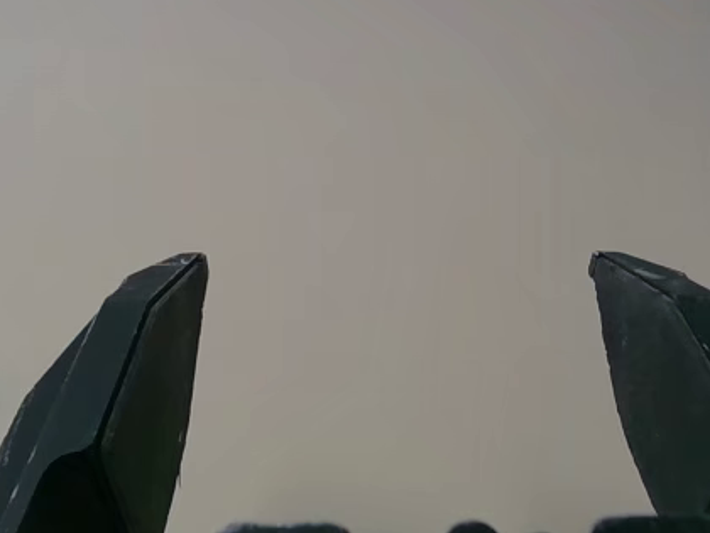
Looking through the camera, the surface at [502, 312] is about 29.3 cm away.
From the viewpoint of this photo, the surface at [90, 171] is 34.0 cm away.
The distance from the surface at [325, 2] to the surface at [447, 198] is 30.1 cm.
